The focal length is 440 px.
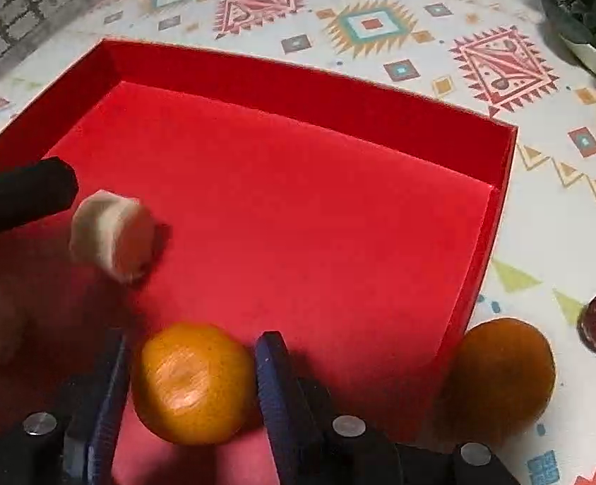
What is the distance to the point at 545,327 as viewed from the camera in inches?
5.71

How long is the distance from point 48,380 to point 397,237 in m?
0.149

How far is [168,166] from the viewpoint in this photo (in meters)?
0.202

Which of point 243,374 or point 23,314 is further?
point 23,314

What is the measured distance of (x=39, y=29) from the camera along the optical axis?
1.545 feet

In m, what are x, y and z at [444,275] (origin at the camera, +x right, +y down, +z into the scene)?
(0.056, 0.012, 0.158)

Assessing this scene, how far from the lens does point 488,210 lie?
16.9 cm

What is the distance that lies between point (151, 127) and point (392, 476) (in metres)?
0.207

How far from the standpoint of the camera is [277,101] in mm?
204

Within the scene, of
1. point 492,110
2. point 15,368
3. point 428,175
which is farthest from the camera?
point 492,110

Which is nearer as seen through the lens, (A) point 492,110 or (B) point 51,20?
(A) point 492,110

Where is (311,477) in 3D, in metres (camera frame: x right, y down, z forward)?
(0.005, 0.044, 0.074)

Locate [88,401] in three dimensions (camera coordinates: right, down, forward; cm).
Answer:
(-4.1, 3.3, 7.7)

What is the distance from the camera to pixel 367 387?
0.454 ft

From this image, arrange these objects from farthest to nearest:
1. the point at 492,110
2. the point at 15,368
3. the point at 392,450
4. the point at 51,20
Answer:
the point at 51,20 > the point at 492,110 > the point at 15,368 > the point at 392,450

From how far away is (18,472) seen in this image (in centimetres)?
5.4

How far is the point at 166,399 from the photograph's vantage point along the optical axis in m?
0.108

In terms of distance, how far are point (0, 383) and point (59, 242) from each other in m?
0.073

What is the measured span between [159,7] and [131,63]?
0.419ft

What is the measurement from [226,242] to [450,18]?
22.6 cm

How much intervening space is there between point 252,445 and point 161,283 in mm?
74

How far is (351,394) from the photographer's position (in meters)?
0.137
